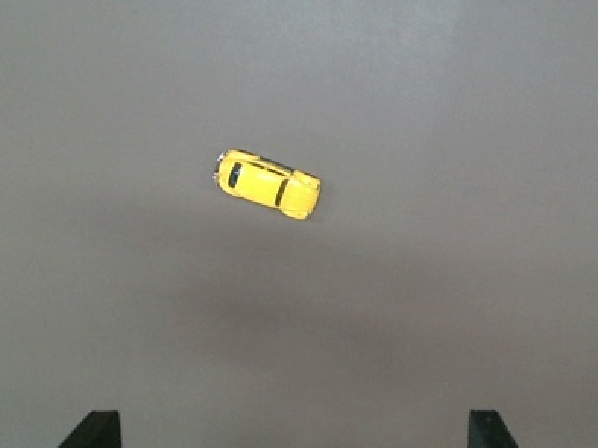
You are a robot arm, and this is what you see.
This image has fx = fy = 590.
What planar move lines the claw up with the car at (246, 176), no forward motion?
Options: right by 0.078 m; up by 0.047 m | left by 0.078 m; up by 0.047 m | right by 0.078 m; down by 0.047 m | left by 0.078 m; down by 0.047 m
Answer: left by 0.078 m; up by 0.047 m
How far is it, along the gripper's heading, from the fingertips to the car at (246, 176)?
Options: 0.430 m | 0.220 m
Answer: 0.430 m
